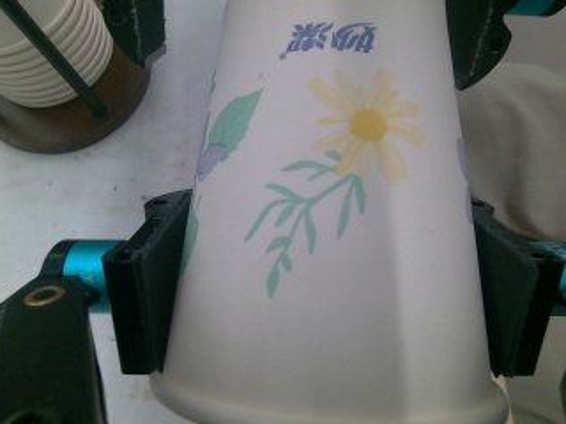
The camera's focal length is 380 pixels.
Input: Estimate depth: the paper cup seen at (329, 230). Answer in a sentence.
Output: The paper cup seen at (329, 230) appears at a camera distance of 0.067m.
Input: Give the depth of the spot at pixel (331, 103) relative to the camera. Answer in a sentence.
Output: The spot at pixel (331, 103) appears at a camera distance of 0.071m.
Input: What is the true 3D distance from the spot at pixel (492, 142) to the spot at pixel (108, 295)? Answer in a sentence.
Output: The spot at pixel (108, 295) lies at a distance from the spot at pixel (492, 142) of about 0.366m.
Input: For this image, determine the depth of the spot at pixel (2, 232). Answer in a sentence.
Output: The camera is separated from the spot at pixel (2, 232) by 0.200m.
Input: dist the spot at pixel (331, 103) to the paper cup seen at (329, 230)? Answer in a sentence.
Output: The actual distance between the spot at pixel (331, 103) and the paper cup seen at (329, 230) is close to 0.024m.
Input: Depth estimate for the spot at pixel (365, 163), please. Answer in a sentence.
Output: The depth at the spot at pixel (365, 163) is 0.070m.
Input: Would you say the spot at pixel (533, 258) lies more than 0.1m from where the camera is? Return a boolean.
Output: False
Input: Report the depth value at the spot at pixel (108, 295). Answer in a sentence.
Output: The estimated depth of the spot at pixel (108, 295) from the camera is 0.072m.
